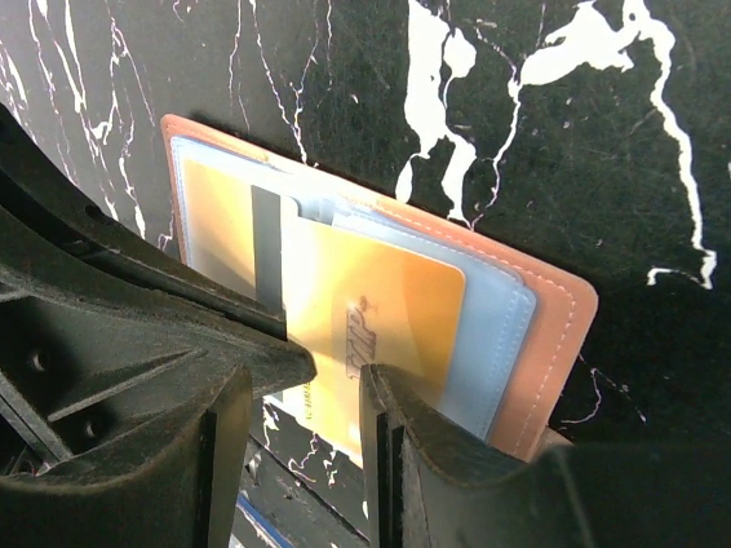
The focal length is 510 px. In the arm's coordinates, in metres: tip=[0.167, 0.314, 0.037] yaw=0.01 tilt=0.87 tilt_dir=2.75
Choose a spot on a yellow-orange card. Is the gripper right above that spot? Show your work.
Yellow-orange card: pixel (367, 300)
Going straight down, the gripper lands at: (341, 351)
Gap right in the picture ≈ 0.008 m
Gap up in the picture ≈ 0.023 m
Picture right, in the arm's axes = (cos(yaw), sin(yaw)) = (cos(0.01), sin(0.01)) = (1.000, 0.010)
Picture up, in the arm's axes = (-sin(yaw), cos(yaw)) = (-0.010, 1.000)
Move = gap right · picture right + gap up · picture up = 0.008 · (1.000, 0.010) + 0.023 · (-0.010, 1.000) = (0.008, 0.023) m
Target = tip + move = (0.167, 0.314) + (0.008, 0.023) = (0.175, 0.337) m
Length of the move = √(0.008² + 0.023²) = 0.024 m
Lined up (within 0.02 m)? 0.024 ≥ 0.02, so no
